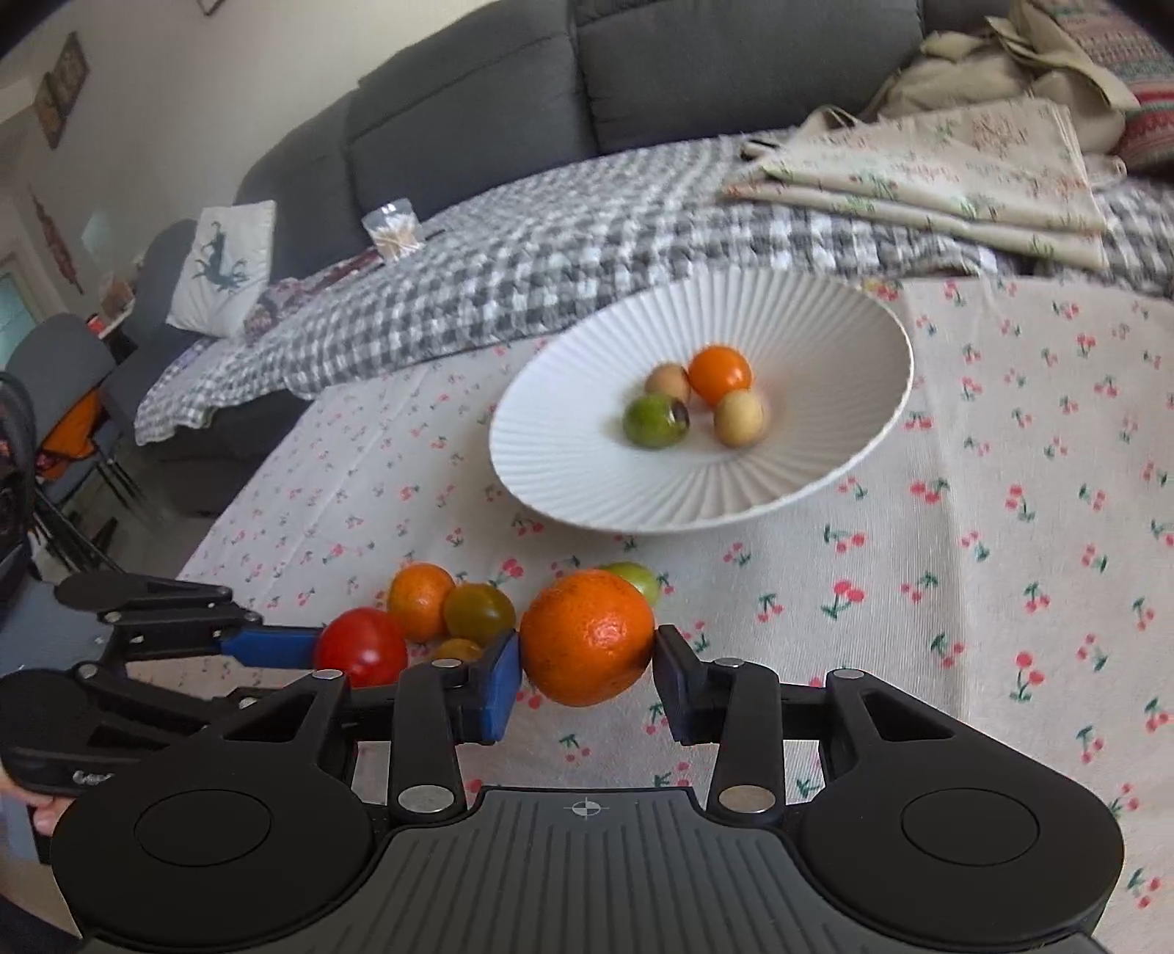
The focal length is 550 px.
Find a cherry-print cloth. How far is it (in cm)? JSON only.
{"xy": [992, 564], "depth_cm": 16.6}
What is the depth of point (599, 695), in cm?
12.7
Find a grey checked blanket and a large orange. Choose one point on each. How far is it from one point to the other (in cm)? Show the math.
Grey checked blanket: at (523, 260), depth ≈ 44.6 cm
Large orange: at (588, 627), depth ≈ 12.6 cm
Difference in the image plane ≈ 25.3 cm
Depth difference = 44.6 − 12.6 = 32.0 cm
Straight-line distance = √(difference in the image plane² + depth difference²) = √(25.3² + 32.0²) = 40.8 cm
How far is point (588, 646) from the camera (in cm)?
12.5
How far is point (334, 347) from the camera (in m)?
0.558
